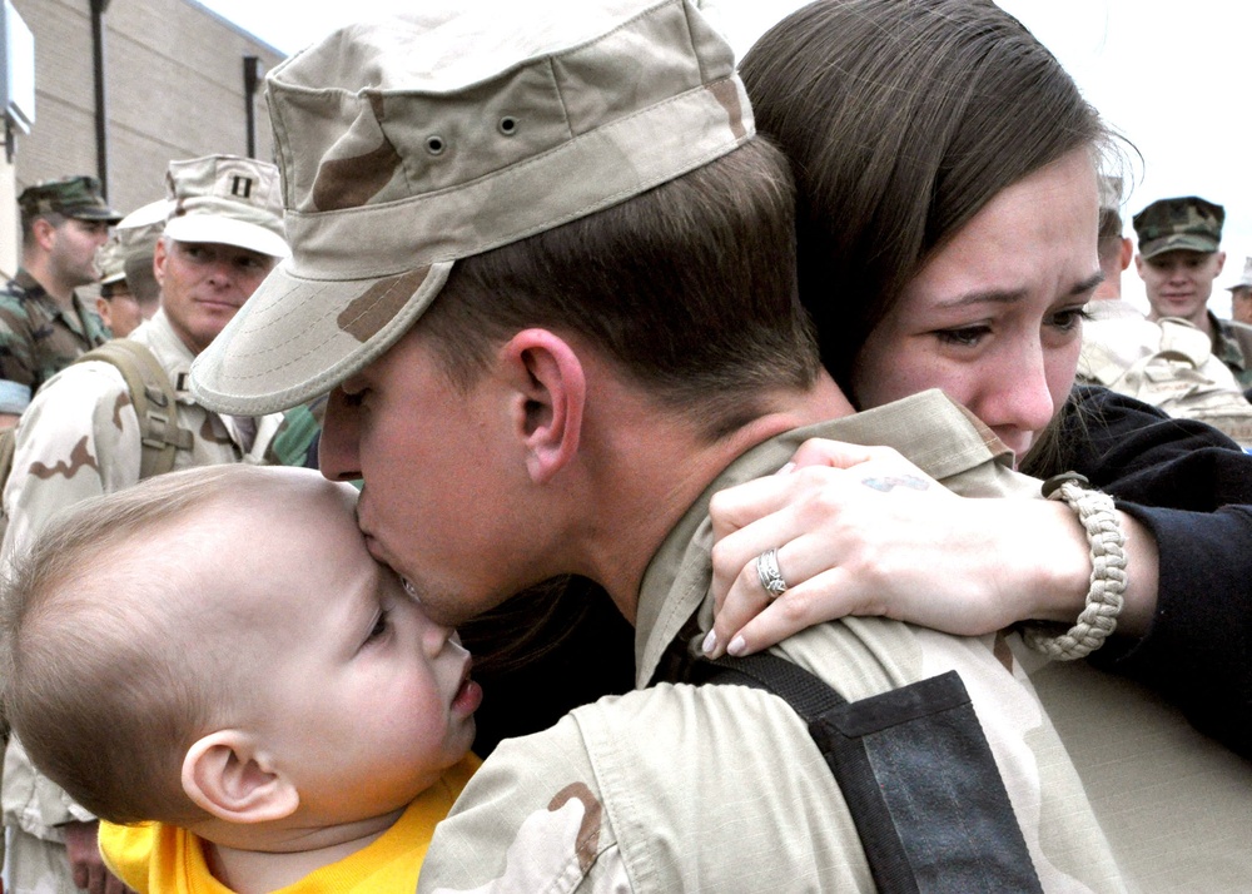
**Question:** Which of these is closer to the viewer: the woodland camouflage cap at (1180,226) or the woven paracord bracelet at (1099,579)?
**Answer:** In this photo, of the woodland camouflage cap at (1180,226) and the woven paracord bracelet at (1099,579), the one closer to the camera is the woven paracord bracelet.

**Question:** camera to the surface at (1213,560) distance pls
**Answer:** The distance from the camera to the surface at (1213,560) comes out to 94.1 cm.

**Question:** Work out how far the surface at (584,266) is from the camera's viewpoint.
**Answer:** From the viewpoint of this photo, the surface at (584,266) is 94.2 cm away.

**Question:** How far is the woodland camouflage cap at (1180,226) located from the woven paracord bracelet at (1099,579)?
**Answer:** Straight-line distance, the woodland camouflage cap at (1180,226) to the woven paracord bracelet at (1099,579): 234.9 cm.

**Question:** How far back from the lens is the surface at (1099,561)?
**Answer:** The picture puts the surface at (1099,561) at a depth of 92.5 cm.

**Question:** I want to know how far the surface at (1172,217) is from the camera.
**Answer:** In camera coordinates, the surface at (1172,217) has a depth of 315.6 cm.

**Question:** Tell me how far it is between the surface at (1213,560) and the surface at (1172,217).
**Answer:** Between the surface at (1213,560) and the surface at (1172,217), the distance is 233.5 cm.

